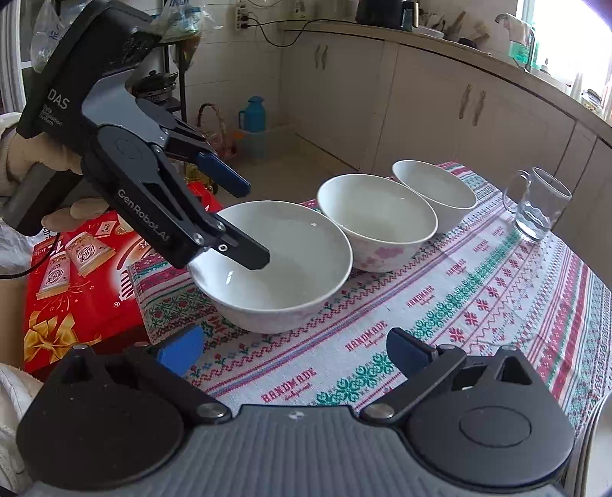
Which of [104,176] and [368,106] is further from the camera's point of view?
[368,106]

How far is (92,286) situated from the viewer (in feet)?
1.21

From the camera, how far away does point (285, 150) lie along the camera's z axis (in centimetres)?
164.7

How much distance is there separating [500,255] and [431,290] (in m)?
0.15

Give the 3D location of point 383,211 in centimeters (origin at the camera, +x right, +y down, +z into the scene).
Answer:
(9.1, -5.4, 28.3)

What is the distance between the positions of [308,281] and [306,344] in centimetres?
4.7

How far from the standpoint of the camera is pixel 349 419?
0.06 metres

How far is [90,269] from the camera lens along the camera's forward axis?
394 mm

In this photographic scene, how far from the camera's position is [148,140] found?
0.482 ft

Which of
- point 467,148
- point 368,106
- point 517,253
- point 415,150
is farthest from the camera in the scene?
point 368,106

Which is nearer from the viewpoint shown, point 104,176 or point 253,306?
point 104,176

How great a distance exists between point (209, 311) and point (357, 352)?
0.385 feet

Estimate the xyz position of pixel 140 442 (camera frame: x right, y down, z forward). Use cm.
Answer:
(-3.1, 3.6, 4.2)

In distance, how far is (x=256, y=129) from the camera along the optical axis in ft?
4.82

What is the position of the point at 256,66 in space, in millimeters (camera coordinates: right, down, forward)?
(-234, -1167, 1387)

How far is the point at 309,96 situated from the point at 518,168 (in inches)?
45.54

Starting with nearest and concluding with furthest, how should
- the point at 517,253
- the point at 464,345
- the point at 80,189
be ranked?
the point at 80,189 < the point at 464,345 < the point at 517,253

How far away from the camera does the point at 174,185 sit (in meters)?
0.14

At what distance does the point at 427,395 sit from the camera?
0.211 ft

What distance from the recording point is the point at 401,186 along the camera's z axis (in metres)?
0.28

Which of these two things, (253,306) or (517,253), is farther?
(517,253)

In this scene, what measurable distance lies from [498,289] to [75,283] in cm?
59.7

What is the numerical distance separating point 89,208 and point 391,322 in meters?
0.24
